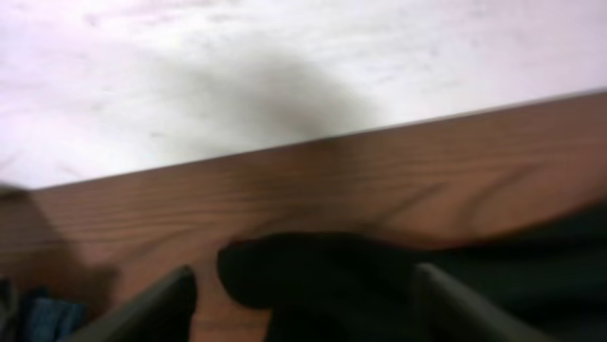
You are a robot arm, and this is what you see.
<question>The surface at (133,204) closer than 50 cm to the lens? Answer yes or no.</question>
<answer>Yes.</answer>
<question>how far away is the surface at (294,236) from the camera in this shot
Report lengths in cm.</question>
<answer>Estimated at 24.6 cm.</answer>
<question>depth of the surface at (475,221)
Report lengths in cm.</question>
<answer>The camera is 24.3 cm from the surface at (475,221).</answer>
<question>Which sits further from the lens, the surface at (539,295) or the surface at (518,159)?</question>
<answer>It would be the surface at (518,159).</answer>
<question>In this picture, how far from the camera is the surface at (125,147)? Report lengths in cm.</question>
<answer>Looks like 25.6 cm.</answer>
<question>Checking: how far is the surface at (373,231) from my camera right now? Report lengths in cm.</question>
<answer>I'd estimate 24.5 cm.</answer>
